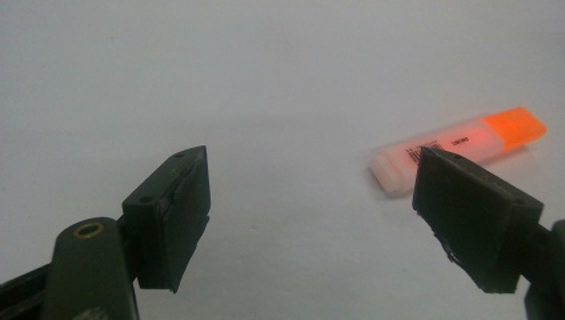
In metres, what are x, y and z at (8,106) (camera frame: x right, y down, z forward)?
(-0.149, -0.029, 0.156)

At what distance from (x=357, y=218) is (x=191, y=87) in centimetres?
12.7

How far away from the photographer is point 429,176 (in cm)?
8.9

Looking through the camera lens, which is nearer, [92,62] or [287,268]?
[287,268]

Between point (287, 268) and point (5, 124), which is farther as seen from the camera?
point (5, 124)

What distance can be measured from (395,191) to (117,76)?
0.582ft

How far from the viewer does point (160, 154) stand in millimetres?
152

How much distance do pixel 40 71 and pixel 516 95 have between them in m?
0.33

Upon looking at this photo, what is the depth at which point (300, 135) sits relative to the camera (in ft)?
0.56

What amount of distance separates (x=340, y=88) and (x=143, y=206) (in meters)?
0.17

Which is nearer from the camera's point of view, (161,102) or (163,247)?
(163,247)

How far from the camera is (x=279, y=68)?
0.20 meters

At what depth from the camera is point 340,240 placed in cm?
13.9

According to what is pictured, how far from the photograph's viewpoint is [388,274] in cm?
13.3

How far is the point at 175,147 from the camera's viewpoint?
0.16m

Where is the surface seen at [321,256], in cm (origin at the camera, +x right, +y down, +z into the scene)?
(1.8, 4.4, 13.3)

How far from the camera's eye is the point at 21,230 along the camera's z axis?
0.12 metres

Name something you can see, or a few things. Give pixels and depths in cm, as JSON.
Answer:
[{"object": "highlighter", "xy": [460, 146], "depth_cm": 16.4}]
